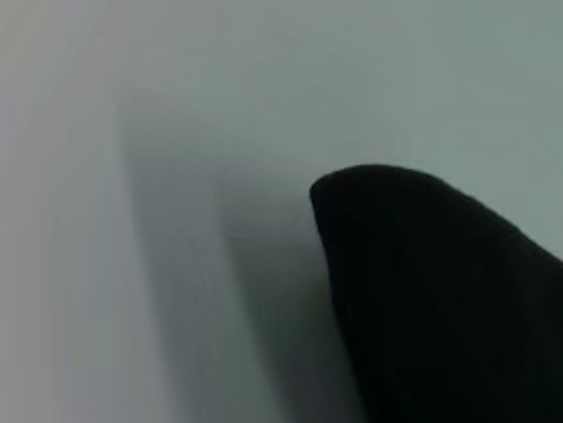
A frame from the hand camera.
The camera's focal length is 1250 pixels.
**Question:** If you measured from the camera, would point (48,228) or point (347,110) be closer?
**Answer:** Point (48,228)

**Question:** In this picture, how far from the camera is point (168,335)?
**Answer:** 21 cm

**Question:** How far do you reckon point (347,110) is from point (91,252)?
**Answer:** 8 cm

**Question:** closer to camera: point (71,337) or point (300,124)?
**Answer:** Point (71,337)

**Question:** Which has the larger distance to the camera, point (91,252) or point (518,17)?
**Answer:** Point (518,17)

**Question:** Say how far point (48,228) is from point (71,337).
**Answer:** 2 cm

